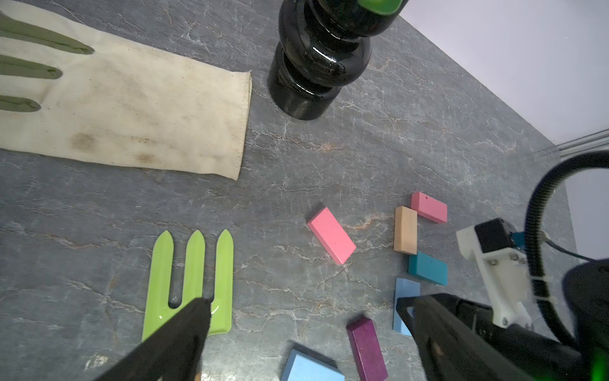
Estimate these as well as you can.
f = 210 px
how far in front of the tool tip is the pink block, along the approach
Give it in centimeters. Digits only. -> 21.8
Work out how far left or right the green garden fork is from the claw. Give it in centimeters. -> left: 10.5
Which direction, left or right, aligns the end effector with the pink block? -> right
